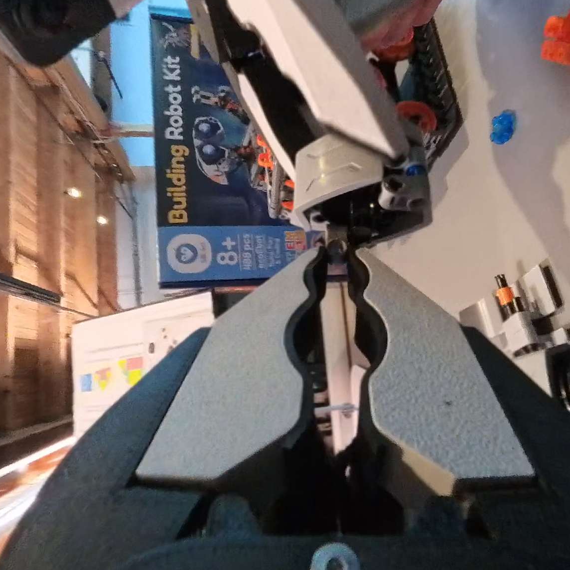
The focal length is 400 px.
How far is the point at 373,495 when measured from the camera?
0.190 meters

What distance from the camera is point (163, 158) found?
17.98 inches

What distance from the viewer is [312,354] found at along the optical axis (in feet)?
5.361

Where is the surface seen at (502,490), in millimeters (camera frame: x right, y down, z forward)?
(34, 32, 57)

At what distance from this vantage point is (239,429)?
0.072 meters

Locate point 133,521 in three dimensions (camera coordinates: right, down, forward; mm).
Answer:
(-21, 34, 61)

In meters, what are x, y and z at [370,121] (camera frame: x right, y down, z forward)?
(0.024, -0.044, 0.106)

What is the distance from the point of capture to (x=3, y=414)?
13.911 ft

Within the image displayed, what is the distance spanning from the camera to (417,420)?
0.069 meters

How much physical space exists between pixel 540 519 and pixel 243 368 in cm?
5.8

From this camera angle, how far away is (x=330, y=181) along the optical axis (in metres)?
0.125

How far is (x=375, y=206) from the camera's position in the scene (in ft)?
0.427

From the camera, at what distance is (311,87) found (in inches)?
4.45

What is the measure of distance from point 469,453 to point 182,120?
0.476 m
